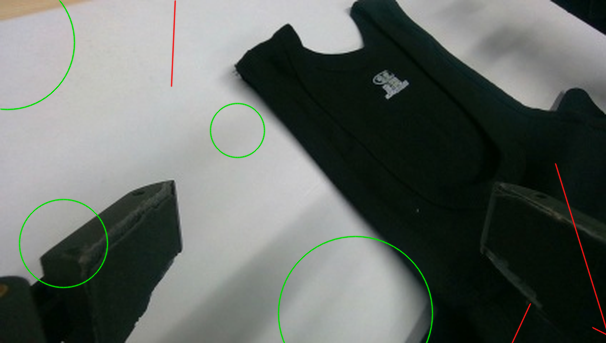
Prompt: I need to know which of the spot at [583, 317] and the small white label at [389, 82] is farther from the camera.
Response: small white label at [389, 82]

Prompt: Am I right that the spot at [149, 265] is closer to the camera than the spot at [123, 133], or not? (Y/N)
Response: Y.

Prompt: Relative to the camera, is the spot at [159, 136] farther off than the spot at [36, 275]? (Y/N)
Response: Y.

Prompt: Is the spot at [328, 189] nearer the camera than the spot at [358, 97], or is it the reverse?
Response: spot at [328, 189]

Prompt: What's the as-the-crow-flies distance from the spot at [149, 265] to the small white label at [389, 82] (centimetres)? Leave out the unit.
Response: 22.9

